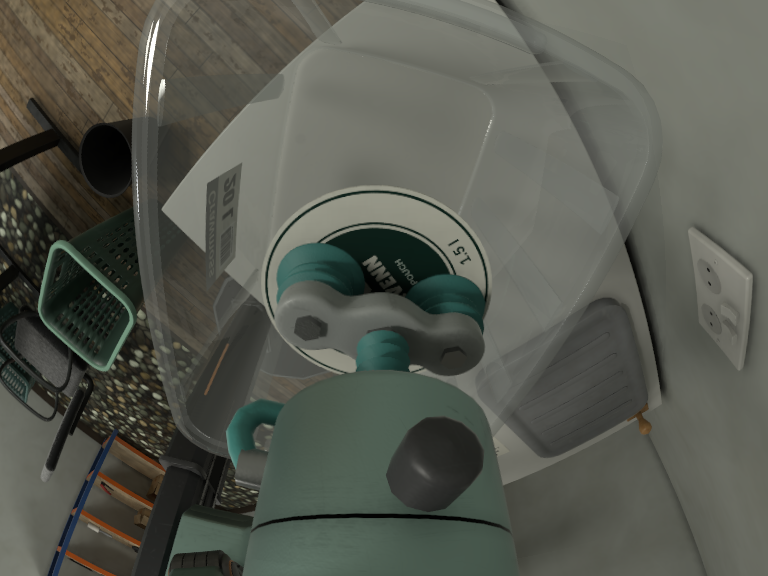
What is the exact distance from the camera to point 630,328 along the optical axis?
501mm

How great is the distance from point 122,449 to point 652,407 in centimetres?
353.3

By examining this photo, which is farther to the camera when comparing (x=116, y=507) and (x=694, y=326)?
(x=116, y=507)

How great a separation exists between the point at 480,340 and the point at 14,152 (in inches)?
67.22

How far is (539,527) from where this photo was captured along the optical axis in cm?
136.4

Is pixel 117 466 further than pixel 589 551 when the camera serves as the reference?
Yes

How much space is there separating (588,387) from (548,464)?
1.117 feet

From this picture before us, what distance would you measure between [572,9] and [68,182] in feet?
6.315

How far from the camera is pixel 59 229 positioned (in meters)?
1.305

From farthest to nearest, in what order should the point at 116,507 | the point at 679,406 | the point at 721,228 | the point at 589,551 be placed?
the point at 116,507 > the point at 589,551 > the point at 679,406 > the point at 721,228

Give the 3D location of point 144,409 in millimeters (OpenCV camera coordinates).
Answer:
(-1725, 875, 2085)

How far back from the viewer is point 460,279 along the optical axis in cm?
12.8

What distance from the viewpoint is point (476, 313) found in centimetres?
12.0

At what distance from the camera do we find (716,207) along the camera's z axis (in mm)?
190

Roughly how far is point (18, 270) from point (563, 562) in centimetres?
337.2

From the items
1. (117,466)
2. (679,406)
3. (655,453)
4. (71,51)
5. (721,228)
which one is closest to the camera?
(721,228)

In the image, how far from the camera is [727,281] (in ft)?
0.678

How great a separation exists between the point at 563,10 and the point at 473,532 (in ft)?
1.155

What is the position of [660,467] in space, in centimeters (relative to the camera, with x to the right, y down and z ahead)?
(126.2, 81.9, 115.0)

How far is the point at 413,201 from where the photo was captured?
0.371 feet

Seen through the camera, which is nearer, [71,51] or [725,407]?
[725,407]

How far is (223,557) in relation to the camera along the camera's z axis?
41.2 cm

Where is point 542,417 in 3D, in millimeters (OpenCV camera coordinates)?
(311, 254, 627)
